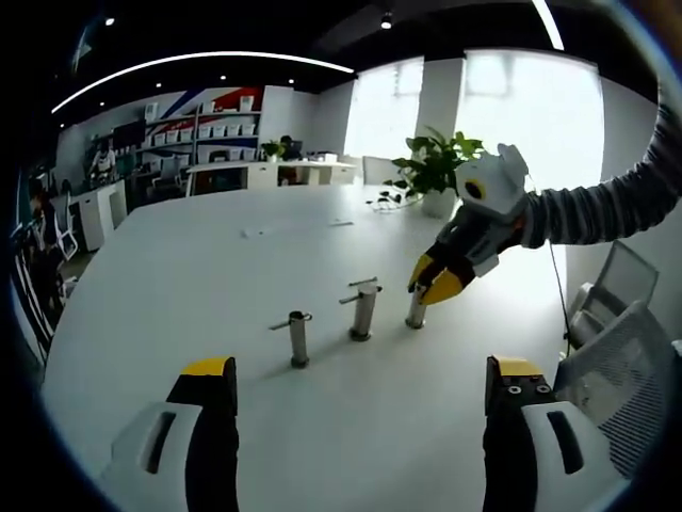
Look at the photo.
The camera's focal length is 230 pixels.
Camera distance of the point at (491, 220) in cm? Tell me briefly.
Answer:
22.7 centimeters.
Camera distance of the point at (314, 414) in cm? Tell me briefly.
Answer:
16.0 centimeters.
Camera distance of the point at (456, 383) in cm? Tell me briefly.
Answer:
19.9 centimeters.
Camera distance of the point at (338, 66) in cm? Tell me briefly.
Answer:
321.6 centimeters.
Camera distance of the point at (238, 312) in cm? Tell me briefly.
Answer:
25.8 centimeters.
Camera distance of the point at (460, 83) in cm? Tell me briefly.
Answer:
197.2 centimeters.
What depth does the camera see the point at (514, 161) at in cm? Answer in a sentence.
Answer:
That's 17.1 centimeters.
